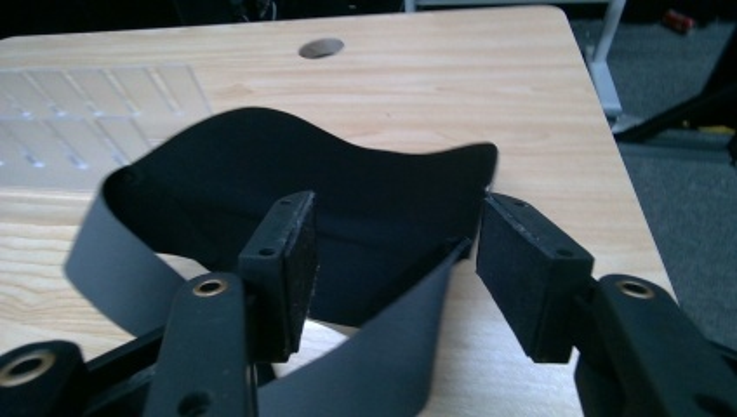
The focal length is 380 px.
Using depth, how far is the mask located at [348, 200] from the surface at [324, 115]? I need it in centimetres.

10.6 centimetres

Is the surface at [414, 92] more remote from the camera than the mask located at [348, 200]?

yes

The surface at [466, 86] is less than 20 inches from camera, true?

yes

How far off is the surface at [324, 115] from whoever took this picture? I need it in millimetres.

311 millimetres

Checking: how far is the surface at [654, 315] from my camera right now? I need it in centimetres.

6.1 centimetres

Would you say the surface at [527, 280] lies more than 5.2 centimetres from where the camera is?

yes

